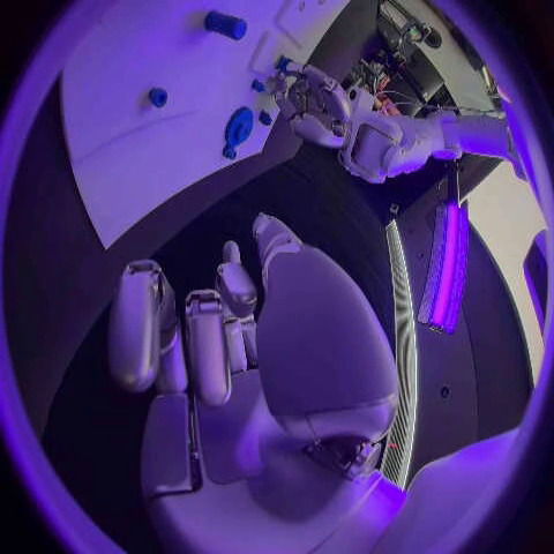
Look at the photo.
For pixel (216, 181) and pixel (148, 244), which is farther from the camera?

Pixel (216, 181)

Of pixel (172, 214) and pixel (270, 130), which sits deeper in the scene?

Pixel (270, 130)

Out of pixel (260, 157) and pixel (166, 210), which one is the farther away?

Pixel (260, 157)

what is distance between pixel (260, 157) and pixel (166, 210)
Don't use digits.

Thirty-two centimetres

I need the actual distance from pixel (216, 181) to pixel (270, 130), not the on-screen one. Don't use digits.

Eighteen centimetres

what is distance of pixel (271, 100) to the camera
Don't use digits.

Twenty-four centimetres

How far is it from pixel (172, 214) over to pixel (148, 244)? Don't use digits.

Six centimetres

